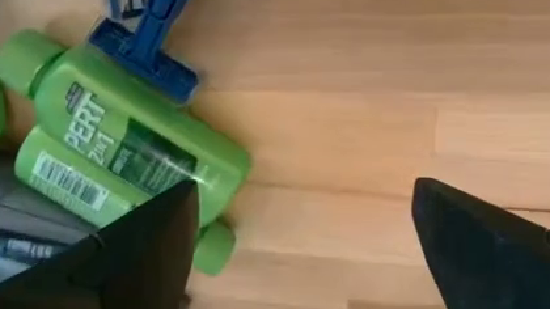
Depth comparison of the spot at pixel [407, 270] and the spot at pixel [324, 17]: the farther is the spot at pixel [407, 270].
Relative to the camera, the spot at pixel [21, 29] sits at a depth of 16.3 cm.
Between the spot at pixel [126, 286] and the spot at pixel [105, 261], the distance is 0.5 cm.
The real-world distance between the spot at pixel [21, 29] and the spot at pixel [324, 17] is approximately 11.9 cm.
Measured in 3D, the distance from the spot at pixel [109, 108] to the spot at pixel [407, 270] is 14.6 cm.
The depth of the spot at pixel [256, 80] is 15.4 cm.
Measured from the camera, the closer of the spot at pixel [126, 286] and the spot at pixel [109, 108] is the spot at pixel [126, 286].
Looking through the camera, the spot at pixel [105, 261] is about 6.6 cm away.
